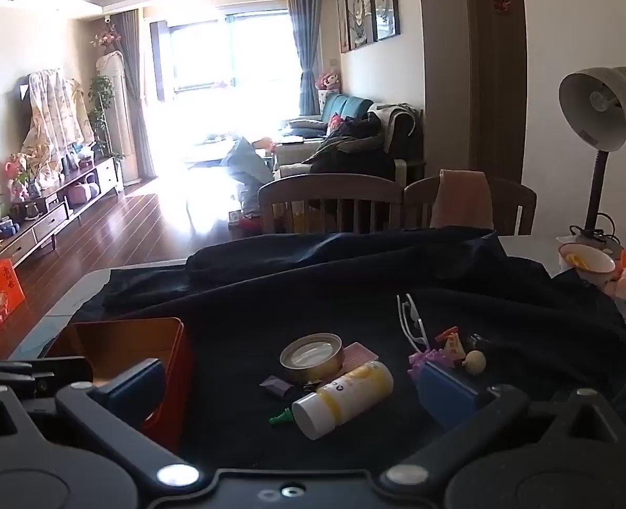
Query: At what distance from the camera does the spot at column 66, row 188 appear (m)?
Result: 3.24 m
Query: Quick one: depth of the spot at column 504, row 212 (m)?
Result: 1.18 m
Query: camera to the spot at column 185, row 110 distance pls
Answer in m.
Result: 4.56 m
